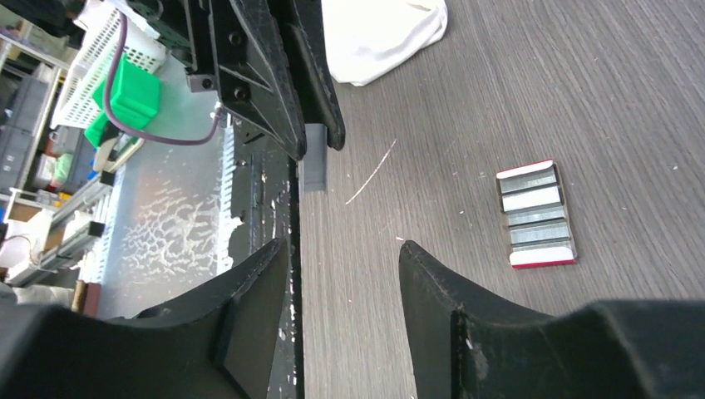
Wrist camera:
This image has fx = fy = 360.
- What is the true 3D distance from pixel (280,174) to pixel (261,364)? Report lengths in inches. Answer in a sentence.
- In the real scene, pixel (280,174) and pixel (261,364) are separated by 13.6 inches, point to point.
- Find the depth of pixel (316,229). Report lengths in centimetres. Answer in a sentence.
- From the viewpoint of this photo, pixel (316,229) is 37.3 centimetres away.
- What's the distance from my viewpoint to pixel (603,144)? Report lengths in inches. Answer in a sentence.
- In camera coordinates, pixel (603,144) has a depth of 9.4 inches.
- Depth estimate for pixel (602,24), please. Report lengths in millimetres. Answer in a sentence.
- The estimated depth of pixel (602,24) from the camera is 263 millimetres.
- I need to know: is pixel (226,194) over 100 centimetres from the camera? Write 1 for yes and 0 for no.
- 0
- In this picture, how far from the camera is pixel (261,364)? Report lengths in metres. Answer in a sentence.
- The estimated depth of pixel (261,364) from the camera is 0.105 metres.
